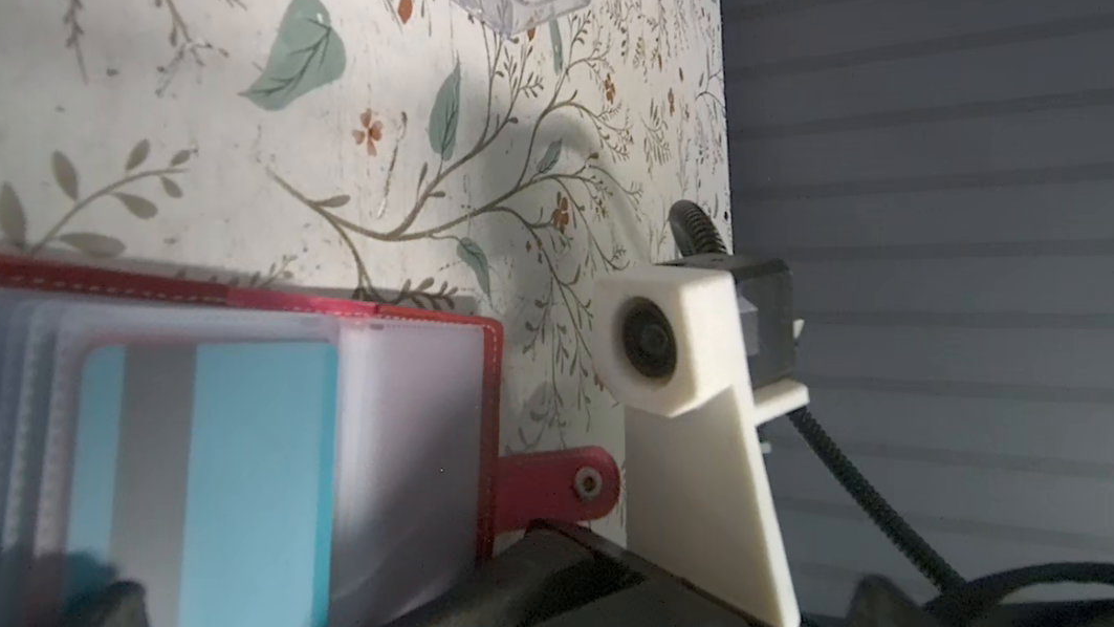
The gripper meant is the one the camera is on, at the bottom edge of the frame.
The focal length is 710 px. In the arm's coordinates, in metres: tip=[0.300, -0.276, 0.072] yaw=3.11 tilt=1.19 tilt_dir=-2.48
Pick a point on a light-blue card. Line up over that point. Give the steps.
Light-blue card: at (248, 513)
Where the gripper would land: (229, 576)
Gap right in the image ≈ 0.003 m
Gap up in the image ≈ 0.008 m
Image right, in the arm's axes = (cos(yaw), sin(yaw)) = (cos(3.11), sin(3.11)) = (-1.000, 0.032)
Image up, in the arm's axes = (-sin(yaw), cos(yaw)) = (-0.032, -1.000)
Move = gap right × image right + gap up × image up = 0.003 × (-1.000, 0.032) + 0.008 × (-0.032, -1.000) = (-0.003, -0.008) m
New position = tip + move = (0.300, -0.276) + (-0.003, -0.008) = (0.297, -0.284) m
Length of the move = √((-0.003)² + (-0.008)²) = 0.009 m
Lined up to begin with (within 0.02 m)? 0.009 < 0.02, so yes
